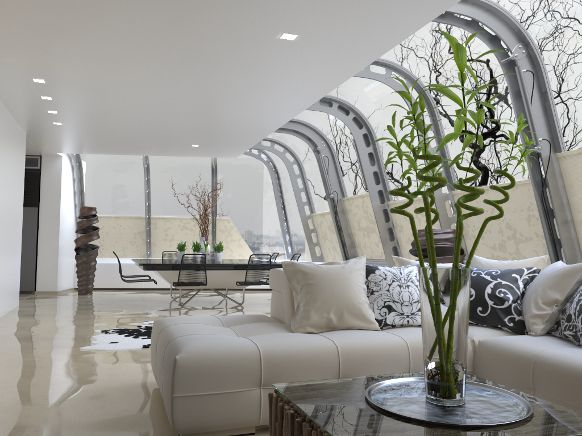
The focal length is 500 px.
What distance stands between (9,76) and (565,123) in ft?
19.1

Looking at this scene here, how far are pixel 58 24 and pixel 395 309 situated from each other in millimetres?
3640

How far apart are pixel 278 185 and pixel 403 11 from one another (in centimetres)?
813

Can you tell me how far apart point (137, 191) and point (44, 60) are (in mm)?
6818

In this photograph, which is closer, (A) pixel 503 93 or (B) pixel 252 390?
(B) pixel 252 390

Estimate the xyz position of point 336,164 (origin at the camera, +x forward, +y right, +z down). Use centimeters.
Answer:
(901, 82, -96)

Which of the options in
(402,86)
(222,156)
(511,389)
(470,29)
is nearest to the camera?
(511,389)

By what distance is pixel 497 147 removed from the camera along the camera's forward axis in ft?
17.9

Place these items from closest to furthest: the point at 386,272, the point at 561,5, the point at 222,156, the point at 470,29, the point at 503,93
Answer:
1. the point at 386,272
2. the point at 561,5
3. the point at 470,29
4. the point at 503,93
5. the point at 222,156

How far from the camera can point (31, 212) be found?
10516 mm

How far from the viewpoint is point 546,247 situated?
201 inches

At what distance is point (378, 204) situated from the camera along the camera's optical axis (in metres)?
7.66

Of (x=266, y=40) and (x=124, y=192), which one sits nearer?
(x=266, y=40)

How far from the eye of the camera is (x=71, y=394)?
3412 mm

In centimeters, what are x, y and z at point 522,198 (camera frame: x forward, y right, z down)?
(522, 239, -20)

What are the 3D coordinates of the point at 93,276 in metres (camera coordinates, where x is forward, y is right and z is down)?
(10.39, -4.07, 1.21)

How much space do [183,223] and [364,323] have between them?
929cm

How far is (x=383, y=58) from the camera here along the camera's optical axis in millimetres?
5904

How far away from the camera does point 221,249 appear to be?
30.0ft

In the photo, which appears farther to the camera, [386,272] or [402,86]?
[402,86]

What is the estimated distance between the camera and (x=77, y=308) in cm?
811

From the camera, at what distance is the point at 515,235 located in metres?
5.44

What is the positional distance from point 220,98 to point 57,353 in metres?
3.51
